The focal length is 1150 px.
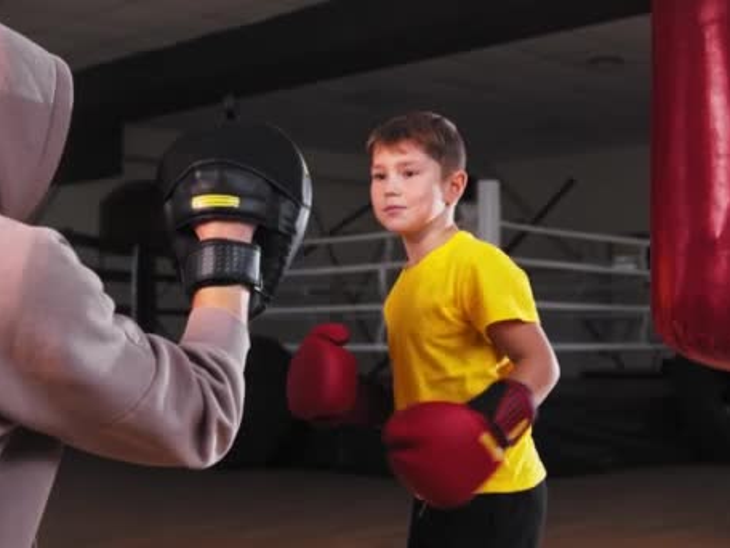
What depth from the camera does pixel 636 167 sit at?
8.78m

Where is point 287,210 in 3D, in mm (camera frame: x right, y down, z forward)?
(-66, -53, 971)

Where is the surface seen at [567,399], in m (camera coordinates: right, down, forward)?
(0.89, 0.55, 5.03)

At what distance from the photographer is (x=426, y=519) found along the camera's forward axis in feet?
5.05

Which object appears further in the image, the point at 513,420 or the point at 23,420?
the point at 513,420

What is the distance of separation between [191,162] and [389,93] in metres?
6.23

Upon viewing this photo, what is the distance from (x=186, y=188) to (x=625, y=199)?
8.11 m

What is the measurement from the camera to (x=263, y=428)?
4.77m

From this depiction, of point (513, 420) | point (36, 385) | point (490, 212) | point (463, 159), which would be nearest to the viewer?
point (36, 385)

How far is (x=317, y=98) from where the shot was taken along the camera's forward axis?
729 centimetres

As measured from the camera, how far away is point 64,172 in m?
7.23

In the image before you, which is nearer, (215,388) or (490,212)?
(215,388)

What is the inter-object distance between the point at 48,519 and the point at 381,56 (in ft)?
8.51

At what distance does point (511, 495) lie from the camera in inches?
59.3

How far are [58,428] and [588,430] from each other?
4384 millimetres

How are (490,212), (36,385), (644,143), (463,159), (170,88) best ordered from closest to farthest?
(36,385) < (463,159) < (490,212) < (170,88) < (644,143)

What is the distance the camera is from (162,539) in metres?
3.19

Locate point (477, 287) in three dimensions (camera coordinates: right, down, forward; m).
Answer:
(0.15, 0.02, 1.56)

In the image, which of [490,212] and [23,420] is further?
[490,212]

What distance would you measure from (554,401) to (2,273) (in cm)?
434

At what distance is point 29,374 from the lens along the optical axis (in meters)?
0.73

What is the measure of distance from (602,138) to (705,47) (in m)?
7.05

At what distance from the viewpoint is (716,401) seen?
5.06 metres
